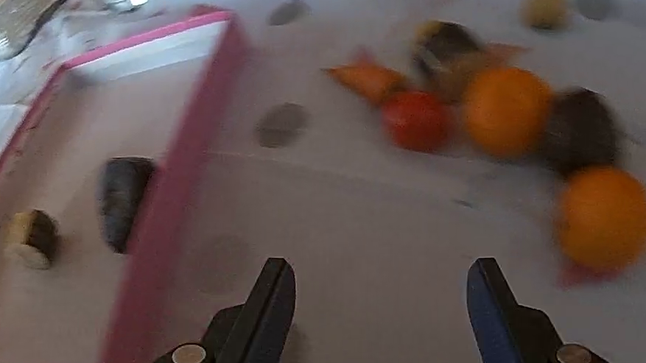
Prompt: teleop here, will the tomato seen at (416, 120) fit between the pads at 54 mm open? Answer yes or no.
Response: Yes

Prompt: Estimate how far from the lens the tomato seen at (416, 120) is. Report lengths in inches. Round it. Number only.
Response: 8

